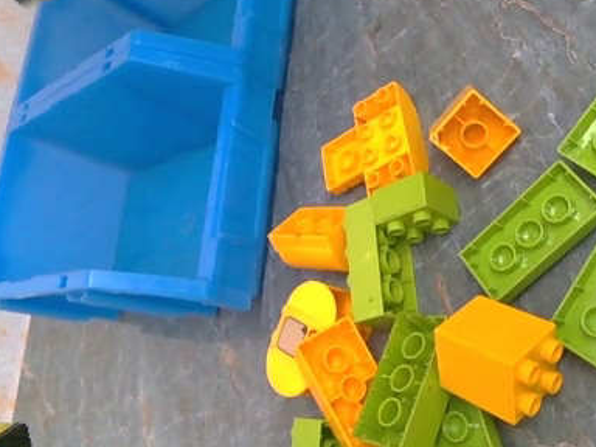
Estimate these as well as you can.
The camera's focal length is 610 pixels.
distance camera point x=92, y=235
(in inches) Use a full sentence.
Point x=92, y=235 sits 22 inches from the camera.
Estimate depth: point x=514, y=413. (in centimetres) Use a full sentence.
From the lens, point x=514, y=413 is about 24 centimetres away.
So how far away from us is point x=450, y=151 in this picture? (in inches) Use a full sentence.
The range from the camera to point x=450, y=151 is 12 inches.
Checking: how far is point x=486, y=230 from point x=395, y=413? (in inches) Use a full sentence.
A string stretched from point x=486, y=230 to point x=395, y=413 would measure 4 inches.
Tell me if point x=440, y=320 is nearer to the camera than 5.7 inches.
No.
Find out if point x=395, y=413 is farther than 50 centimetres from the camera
No.
